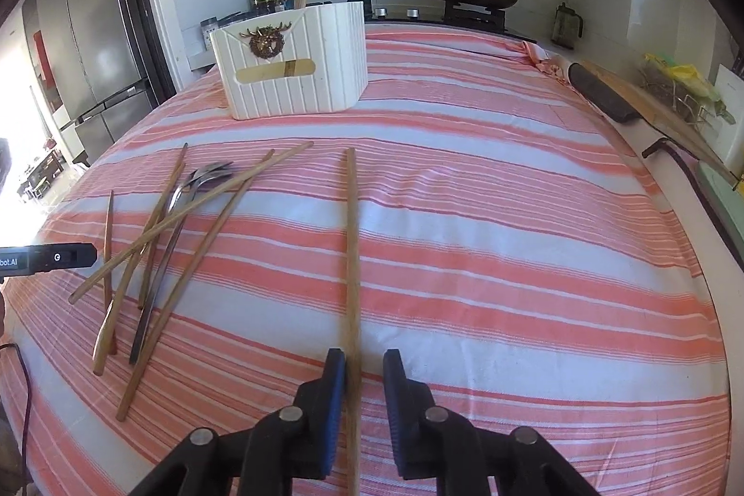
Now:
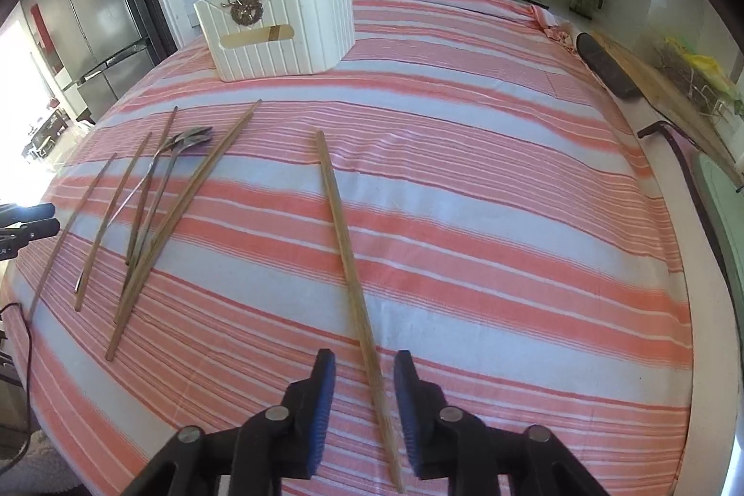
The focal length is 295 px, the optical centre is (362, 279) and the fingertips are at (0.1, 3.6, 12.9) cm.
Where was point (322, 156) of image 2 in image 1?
[364, 193]
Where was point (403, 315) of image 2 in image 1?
[484, 352]
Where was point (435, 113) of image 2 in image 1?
[468, 150]
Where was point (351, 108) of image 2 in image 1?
[385, 146]
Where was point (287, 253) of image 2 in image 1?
[334, 293]
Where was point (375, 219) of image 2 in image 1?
[434, 256]
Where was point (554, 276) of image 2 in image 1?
[606, 297]
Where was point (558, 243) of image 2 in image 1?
[601, 265]
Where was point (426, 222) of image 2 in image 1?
[486, 256]
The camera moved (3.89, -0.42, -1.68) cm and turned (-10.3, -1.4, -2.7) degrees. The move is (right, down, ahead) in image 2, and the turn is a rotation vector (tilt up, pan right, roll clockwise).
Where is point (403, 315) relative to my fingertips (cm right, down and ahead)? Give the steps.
In image 1: (484, 352)
Lens distortion: too large to triangulate
Depth ~ 14.8 cm
Right of the camera = (x - centre x) * depth / focal length = (403 - 362) * 14.8 / 295 = 2.1 cm
Down from the camera = (y - centre y) * depth / focal length = (315 - 279) * 14.8 / 295 = 1.8 cm
From the fingertips = (right, down, depth) - fingertips = (2.1, 1.8, 14.8) - (0.1, 3.6, 12.9) = (2.0, -1.8, 1.9) cm
Between the fingers? no
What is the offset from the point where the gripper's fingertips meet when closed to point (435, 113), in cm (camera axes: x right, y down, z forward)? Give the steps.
In image 1: (468, 150)
Lens distortion: too large to triangulate
Depth ~ 21.7 cm
Right of the camera ~ 6.2 cm
Down from the camera ~ -14.1 cm
From the fingertips = (right, down, depth) - fingertips = (6.2, -14.1, 21.7) - (0.1, 3.6, 12.9) = (6.1, -17.7, 8.8) cm
Between the fingers? no
